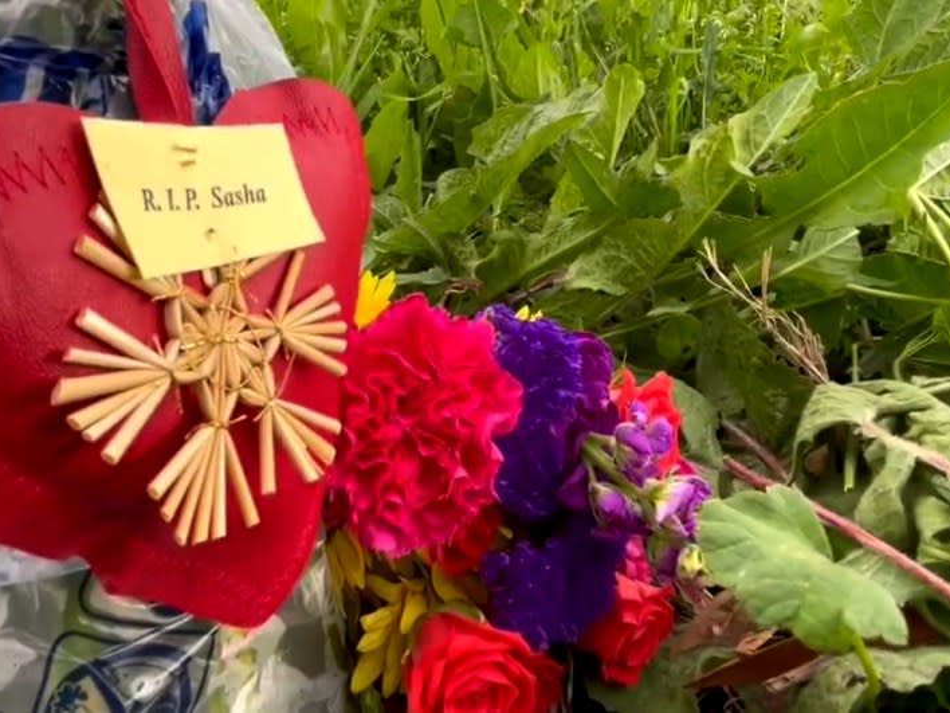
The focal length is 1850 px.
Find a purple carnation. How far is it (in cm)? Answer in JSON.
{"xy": [548, 407], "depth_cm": 59.1}
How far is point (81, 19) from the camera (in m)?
0.53
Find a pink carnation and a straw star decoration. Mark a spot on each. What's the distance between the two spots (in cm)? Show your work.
Pink carnation: at (421, 427), depth: about 56.2 cm
Straw star decoration: at (209, 377), depth: about 49.5 cm
Offset across the image: about 5.9 cm
Depth offset = 56.2 - 49.5 = 6.7 cm
Distance = sqrt(offset across the image^2 + depth offset^2) = sqrt(5.9^2 + 6.7^2) = 8.9 cm
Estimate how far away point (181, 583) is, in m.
0.51
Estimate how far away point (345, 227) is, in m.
0.55
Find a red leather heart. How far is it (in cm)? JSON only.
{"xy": [7, 330], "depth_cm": 46.3}
